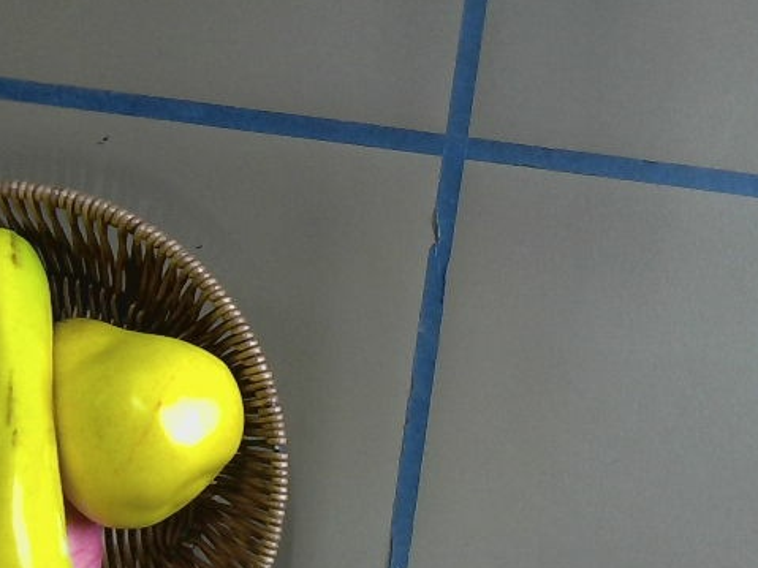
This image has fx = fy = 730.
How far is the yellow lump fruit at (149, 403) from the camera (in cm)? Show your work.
Real size ≈ 7.2 cm
Endpoints: (149, 334), (149, 526)
Size in pixels = 526 - 334 = 192 px
Distance from the camera = focal length × real size / size in pixels = 730 × 7.2 / 192 = 27.4 cm
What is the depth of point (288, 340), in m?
0.336
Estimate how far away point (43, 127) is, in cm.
33.4
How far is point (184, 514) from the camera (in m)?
0.328
